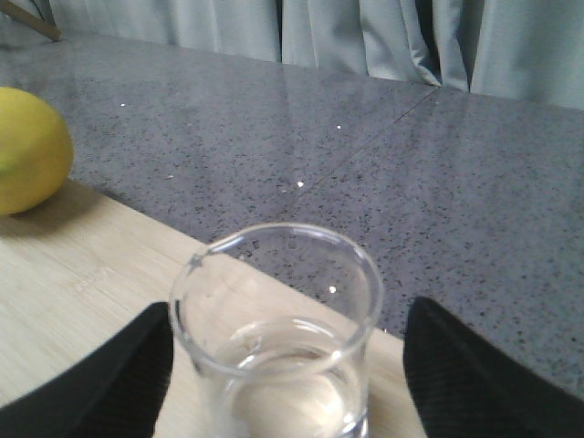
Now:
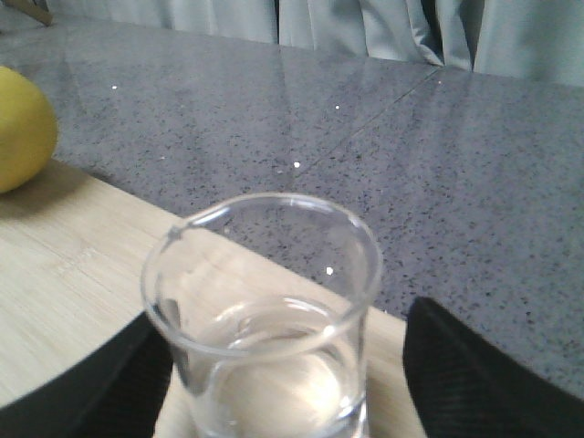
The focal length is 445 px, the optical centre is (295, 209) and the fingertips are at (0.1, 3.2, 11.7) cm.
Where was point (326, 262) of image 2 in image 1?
[329, 281]
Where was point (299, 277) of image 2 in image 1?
[305, 297]
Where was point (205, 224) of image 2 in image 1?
[223, 250]
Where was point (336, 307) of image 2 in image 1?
[341, 328]
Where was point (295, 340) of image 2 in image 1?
[304, 362]
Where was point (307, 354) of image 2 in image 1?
[314, 375]
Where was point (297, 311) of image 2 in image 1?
[305, 332]
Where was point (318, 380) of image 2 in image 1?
[324, 398]
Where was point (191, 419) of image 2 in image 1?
[203, 432]
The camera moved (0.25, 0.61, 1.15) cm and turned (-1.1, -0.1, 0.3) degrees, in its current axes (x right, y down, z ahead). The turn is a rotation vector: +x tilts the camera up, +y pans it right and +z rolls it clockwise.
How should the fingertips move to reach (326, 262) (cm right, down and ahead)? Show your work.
In image 1: (329, 281)
Lens distortion: small
Corrected for the turn = (329, 281) rotated by (1.1, 0.1, -0.3) degrees = (330, 272)
Disparity in y = 272 - 262 = 10 px
Pixels from centre = 272 - 209 = 63 px
Depth = (focal length · move down - pixels from centre · move ahead) / disparity = (445 · 0.61 - 63 · 1.15) / 10 = (271.45 - 72.45) / 10 = 199 / 10 = 19.9 cm
Right of the camera = (x - centre x) · depth / focal length = (326 - 295) · 19.9 / 445 = 1.4 cm
Down from the camera = (y - centre y) · depth / focal length = (262 - 209) · 19.9 / 445 = 2.4 cm
From the fingertips = (right, down, depth) - fingertips = (1.4, 2.4, 19.9) - (0.1, 3.2, 11.7) = (1.3, -0.8, 8.2) cm
If I closed now, would that point be between the fingertips? no
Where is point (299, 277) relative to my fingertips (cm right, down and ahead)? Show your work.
In image 1: (305, 297)
Lens distortion: small
Corrected for the turn = (305, 297) rotated by (1.1, 0.1, -0.3) degrees = (306, 288)
Disparity in y = 288 - 277 = 11 px
Pixels from centre = 288 - 209 = 79 px
Depth = (focal length · move down - pixels from centre · move ahead) / disparity = (445 · 0.61 - 79 · 1.15) / 11 = (271.45 - 90.85) / 11 = 180.6 / 11 = 16.4 cm
Right of the camera = (x - centre x) · depth / focal length = (299 - 295) · 16.4 / 445 = 0.1 cm
Down from the camera = (y - centre y) · depth / focal length = (277 - 209) · 16.4 / 445 = 2.5 cm
From the fingertips = (right, down, depth) - fingertips = (0.1, 2.5, 16.4) - (0.1, 3.2, 11.7) = (0.0, -0.7, 4.7) cm
If I closed now, would that point be between the fingertips? no
